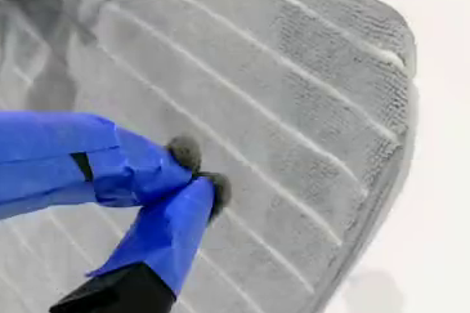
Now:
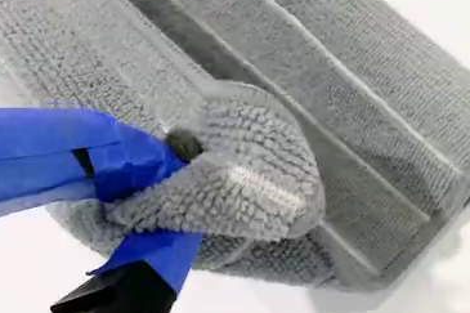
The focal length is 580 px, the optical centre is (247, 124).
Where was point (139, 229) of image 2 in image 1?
moved
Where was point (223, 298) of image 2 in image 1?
out of view
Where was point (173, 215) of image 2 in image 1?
moved
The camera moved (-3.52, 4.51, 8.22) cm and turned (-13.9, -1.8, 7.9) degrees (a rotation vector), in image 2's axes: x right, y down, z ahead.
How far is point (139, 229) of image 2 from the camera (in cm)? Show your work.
In image 1: it moved, so can't triangulate
Depth by eye: about 11.8 cm
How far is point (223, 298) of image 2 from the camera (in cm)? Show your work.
In image 1: out of view, so can't triangulate
Depth by eye: about 25.3 cm
